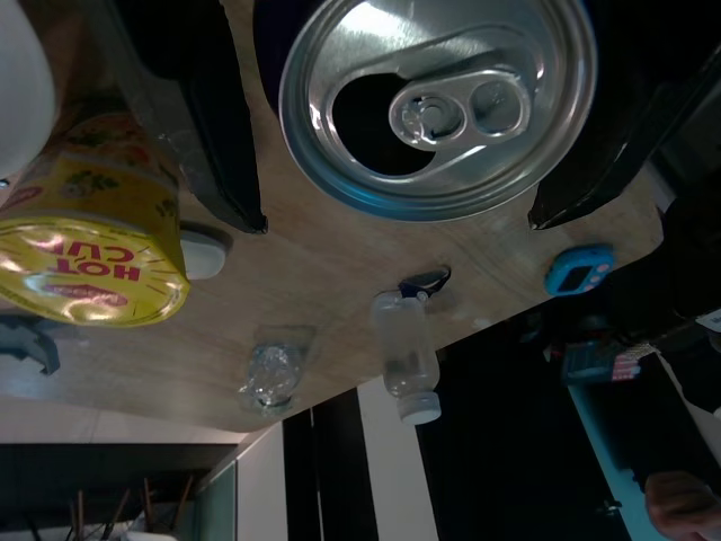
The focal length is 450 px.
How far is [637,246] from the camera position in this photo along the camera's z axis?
19.77 inches

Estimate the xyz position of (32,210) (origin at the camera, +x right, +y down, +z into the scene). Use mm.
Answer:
(-142, -31, 192)

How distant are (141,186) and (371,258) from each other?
0.240m

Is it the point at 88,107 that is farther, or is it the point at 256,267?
the point at 256,267

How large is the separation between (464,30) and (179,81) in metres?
0.041

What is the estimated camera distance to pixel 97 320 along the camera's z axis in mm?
255

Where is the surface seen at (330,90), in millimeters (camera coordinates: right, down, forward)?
(-5, -31, 73)

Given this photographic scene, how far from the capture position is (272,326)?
505mm

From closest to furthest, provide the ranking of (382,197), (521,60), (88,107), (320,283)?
(521,60), (382,197), (88,107), (320,283)

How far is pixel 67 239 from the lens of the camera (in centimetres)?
19.6

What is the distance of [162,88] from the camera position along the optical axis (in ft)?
0.205

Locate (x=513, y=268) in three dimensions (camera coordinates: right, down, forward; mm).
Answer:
(163, -16, 498)

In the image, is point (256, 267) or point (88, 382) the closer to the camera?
point (256, 267)

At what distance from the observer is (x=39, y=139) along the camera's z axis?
0.218 meters

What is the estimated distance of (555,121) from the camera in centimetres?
7.8

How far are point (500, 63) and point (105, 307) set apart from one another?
0.796ft

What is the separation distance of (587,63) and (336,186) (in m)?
0.047

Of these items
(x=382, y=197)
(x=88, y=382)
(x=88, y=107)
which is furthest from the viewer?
(x=88, y=382)

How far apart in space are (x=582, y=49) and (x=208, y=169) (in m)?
0.062

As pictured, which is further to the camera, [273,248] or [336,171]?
[273,248]

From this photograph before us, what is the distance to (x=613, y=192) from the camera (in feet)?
0.286

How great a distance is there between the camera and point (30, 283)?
219 millimetres

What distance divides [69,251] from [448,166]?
19.0 centimetres
